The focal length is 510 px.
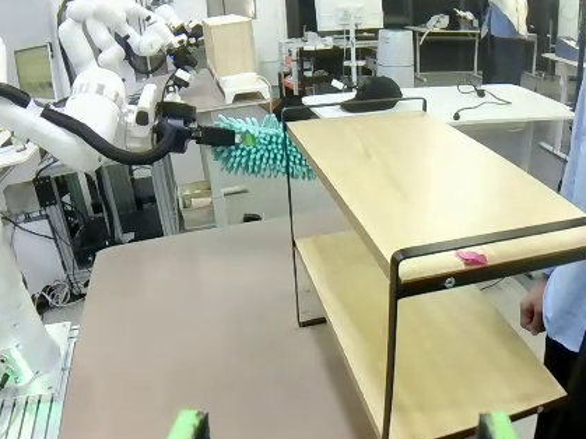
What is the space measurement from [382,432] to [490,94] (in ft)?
6.981

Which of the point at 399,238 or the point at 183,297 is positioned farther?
the point at 183,297

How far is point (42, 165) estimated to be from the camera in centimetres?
215.4

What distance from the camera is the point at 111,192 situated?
7.970ft

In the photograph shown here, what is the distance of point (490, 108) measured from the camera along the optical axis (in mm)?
2000

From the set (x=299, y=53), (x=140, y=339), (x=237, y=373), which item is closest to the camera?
(x=237, y=373)

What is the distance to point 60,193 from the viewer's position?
94.12 inches

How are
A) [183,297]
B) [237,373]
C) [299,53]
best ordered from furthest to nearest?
[299,53] > [183,297] > [237,373]

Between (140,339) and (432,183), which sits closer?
(432,183)

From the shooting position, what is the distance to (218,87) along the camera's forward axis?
2.345 meters

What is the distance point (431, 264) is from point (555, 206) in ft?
0.544

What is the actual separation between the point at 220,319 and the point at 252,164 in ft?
0.941

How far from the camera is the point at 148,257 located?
1064mm

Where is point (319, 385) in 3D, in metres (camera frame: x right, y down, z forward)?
(0.038, 0.237, 0.697)

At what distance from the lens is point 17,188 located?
229.4 cm

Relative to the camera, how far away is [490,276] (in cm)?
33.3

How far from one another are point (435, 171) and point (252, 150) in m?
0.478

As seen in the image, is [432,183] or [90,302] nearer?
[432,183]

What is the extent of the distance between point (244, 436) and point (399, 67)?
4755 mm

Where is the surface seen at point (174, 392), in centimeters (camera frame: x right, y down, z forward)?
(-17.8, 25.2, 70.4)

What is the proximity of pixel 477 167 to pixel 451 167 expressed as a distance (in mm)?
29

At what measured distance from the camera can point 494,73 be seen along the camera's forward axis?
4359mm

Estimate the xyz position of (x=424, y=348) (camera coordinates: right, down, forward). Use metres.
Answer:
(0.142, 0.138, 0.520)
